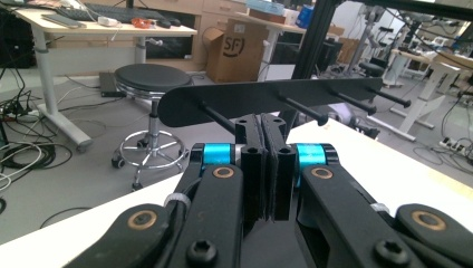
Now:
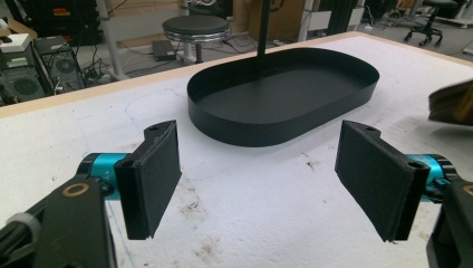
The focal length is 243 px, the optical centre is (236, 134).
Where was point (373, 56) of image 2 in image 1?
[359, 171]
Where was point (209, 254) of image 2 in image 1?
out of view
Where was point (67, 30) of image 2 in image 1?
out of view
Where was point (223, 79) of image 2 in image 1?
hidden
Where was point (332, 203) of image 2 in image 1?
out of view
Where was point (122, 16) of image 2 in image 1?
[64, 48]
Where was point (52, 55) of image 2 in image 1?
out of view
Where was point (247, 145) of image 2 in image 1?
out of view
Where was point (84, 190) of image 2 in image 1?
on the gripper
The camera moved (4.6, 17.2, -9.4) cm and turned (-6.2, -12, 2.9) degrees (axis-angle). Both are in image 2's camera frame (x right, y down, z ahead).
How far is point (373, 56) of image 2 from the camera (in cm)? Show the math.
Same point in image 1: (359, 171)
Lens distortion: small
Corrected for the turn = (359, 171) rotated by (6.2, 12, -2.9) degrees = (431, 139)
Disparity in y = 139 - 56 = 83 px
Pixels from centre = 139 - 134 = 5 px
Depth = (focal length * move down - pixels from centre * move ahead) / disparity = (243 * 17.2 - 5 * (-9.4)) / 83 = (4179.6 - (-47)) / 83 = 4226.6 / 83 = 50.9 cm
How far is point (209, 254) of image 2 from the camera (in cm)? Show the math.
Same point in image 1: out of view, so can't triangulate
Estimated depth ~ 16.5 cm
